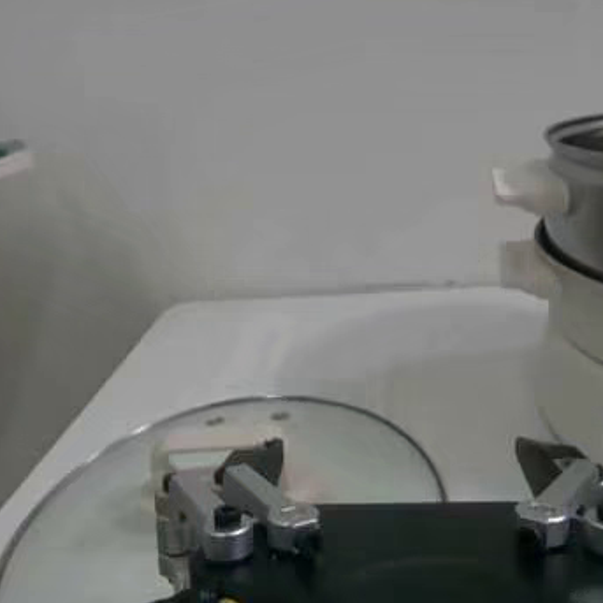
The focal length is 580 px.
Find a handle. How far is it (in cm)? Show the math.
Position in the image: (528, 187)
Edges: (493, 188), (566, 188)
Size in the image = 566 - 493 = 73 px
True size: about 4.6 cm
Depth = focal length * true size / size in the image = 580 * 4.6 / 73 = 36.5 cm
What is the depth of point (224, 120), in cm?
66.1
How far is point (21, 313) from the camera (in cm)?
76.8
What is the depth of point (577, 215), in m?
0.345
